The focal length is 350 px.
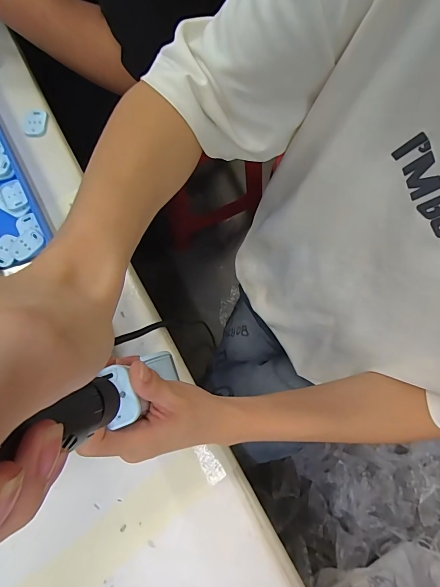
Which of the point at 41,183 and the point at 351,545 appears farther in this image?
the point at 351,545

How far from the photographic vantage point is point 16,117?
448 mm

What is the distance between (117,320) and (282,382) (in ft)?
0.79

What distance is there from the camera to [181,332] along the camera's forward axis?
1084mm

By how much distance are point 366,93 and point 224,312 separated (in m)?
0.94

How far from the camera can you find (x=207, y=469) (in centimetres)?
35.6

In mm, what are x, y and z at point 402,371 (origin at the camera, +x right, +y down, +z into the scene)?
(183, 78, 345)

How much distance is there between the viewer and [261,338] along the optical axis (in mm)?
541

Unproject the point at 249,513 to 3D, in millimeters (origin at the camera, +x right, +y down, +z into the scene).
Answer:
(29, 221, 346)

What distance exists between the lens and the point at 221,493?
349 mm

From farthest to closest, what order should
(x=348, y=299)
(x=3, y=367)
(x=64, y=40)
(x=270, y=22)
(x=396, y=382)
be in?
1. (x=64, y=40)
2. (x=348, y=299)
3. (x=396, y=382)
4. (x=270, y=22)
5. (x=3, y=367)

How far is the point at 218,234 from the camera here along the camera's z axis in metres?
1.16

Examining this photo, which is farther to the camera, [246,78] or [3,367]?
[246,78]

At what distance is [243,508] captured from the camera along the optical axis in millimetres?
347

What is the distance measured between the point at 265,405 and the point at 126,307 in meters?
0.19

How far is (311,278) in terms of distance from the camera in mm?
421

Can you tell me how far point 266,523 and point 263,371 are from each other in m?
0.19

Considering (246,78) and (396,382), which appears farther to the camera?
(396,382)

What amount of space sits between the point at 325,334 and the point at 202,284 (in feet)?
2.40

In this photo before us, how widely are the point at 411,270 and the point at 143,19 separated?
1.954 ft

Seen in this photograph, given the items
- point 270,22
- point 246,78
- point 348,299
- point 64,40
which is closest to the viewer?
point 270,22

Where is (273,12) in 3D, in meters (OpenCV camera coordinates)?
(0.031, -0.165, 0.203)

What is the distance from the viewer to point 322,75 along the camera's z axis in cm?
23.7
